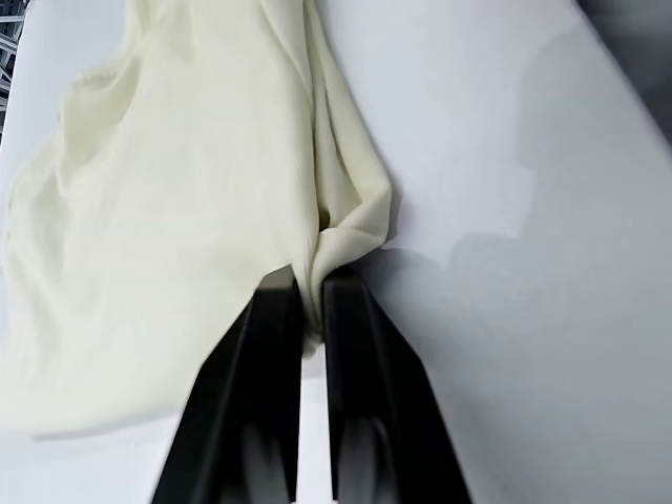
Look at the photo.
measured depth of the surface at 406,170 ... 9.3 centimetres
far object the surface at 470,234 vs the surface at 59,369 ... the surface at 59,369
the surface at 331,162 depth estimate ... 9.5 centimetres
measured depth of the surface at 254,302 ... 7.1 centimetres
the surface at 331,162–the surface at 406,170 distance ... 2.2 centimetres
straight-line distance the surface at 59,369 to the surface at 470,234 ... 23.1 centimetres
